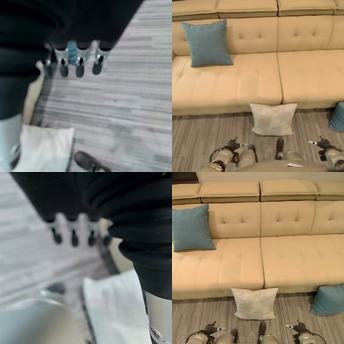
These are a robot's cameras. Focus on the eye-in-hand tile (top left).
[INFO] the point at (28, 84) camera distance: 8.4 centimetres.
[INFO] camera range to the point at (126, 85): 68.5 centimetres.
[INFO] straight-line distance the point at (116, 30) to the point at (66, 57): 7.5 centimetres.
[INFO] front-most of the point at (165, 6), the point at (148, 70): The point at (148, 70).
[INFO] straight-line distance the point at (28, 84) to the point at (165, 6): 109.9 centimetres.
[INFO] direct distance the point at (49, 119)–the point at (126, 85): 50.4 centimetres.
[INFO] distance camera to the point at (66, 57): 14.7 centimetres.
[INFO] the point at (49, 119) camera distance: 67.1 centimetres.
